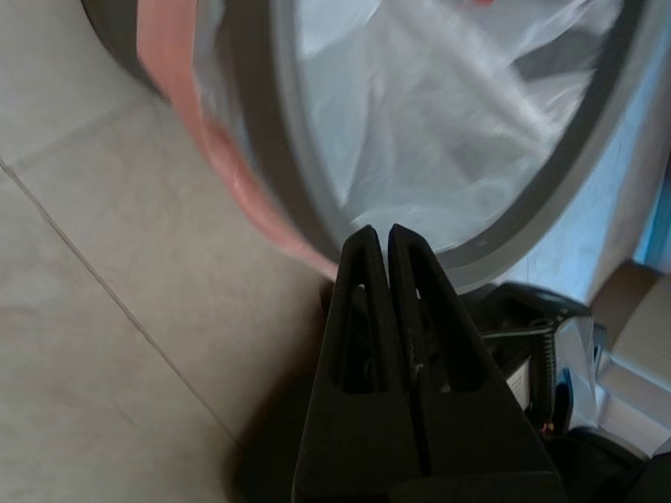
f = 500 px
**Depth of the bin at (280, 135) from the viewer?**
148 millimetres

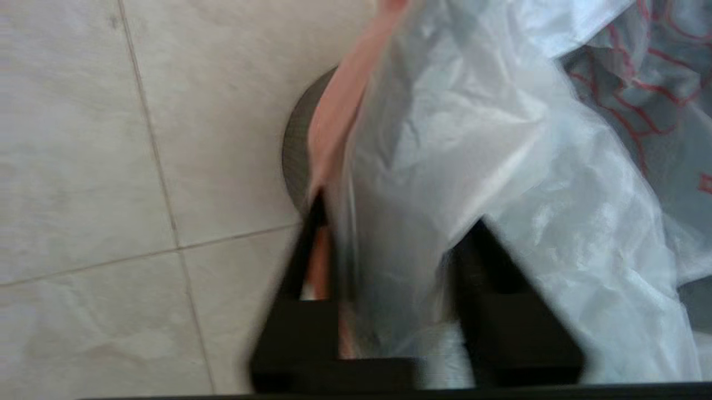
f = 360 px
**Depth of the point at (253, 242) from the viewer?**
357 millimetres

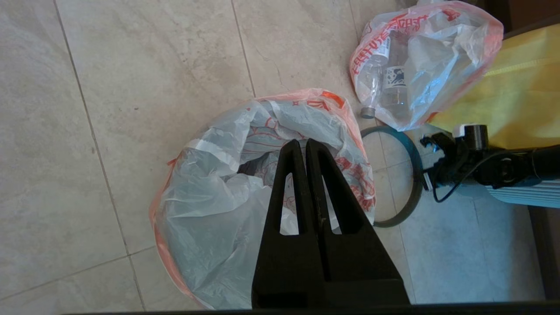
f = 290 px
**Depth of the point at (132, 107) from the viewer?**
511 millimetres

